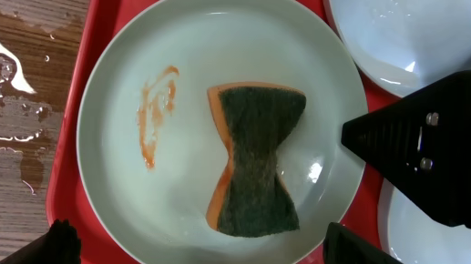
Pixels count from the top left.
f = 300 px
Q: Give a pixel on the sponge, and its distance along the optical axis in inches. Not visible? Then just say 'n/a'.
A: [256, 161], 6.5 inches
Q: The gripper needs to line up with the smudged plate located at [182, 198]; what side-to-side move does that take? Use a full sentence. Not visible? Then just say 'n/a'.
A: With respect to the gripper tips, the lateral displacement of the smudged plate located at [182, 198] is 0.5 inches to the left.
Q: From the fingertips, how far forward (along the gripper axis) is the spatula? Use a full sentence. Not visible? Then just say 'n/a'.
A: n/a
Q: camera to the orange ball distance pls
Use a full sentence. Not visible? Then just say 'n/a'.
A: n/a
